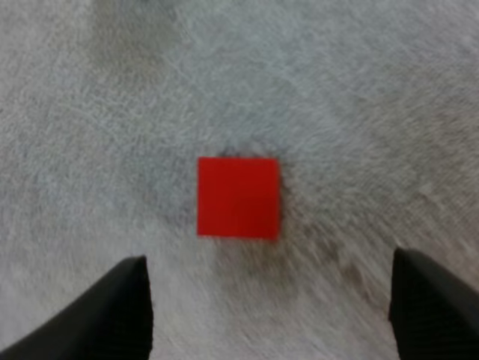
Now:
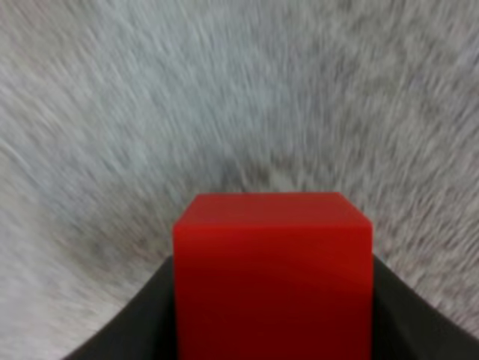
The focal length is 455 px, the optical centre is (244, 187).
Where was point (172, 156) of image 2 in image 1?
[198, 139]
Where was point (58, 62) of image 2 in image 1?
[142, 90]
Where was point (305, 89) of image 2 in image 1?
[270, 104]
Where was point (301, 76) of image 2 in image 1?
[267, 97]
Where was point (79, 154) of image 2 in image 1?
[148, 138]
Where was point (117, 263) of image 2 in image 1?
[163, 201]
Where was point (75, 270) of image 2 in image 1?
[138, 205]
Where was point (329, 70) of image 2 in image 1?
[282, 94]
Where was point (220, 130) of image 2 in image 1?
[224, 126]
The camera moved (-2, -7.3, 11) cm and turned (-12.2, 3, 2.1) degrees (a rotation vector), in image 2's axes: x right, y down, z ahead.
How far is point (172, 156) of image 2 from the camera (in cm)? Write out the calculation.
In image 1: (198, 139)
Lens distortion: small
Corrected for the turn = (198, 139) rotated by (12.2, -3, -2.1) degrees = (167, 39)
Parallax in y = 39 - 156 = -117 px
Pixels from centre = 39 - 187 = -148 px
Depth = (focal length * move down - pixels from centre * move ahead) / parallax = (455 * (-7.3) - (-148) * 11) / (-117) = (-3321.5 - (-1628)) / (-117) = -1693.5 / (-117) = 14.5 cm
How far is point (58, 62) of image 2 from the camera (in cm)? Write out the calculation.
In image 1: (142, 90)
Lens distortion: small
Corrected for the turn = (142, 90) rotated by (12.2, -3, -2.1) degrees = (103, -15)
Parallax in y = -15 - 62 = -77 px
Pixels from centre = -15 - 187 = -202 px
Depth = (focal length * move down - pixels from centre * move ahead) / parallax = (455 * (-7.3) - (-202) * 11) / (-77) = (-3321.5 - (-2222)) / (-77) = -1099.5 / (-77) = 14.3 cm
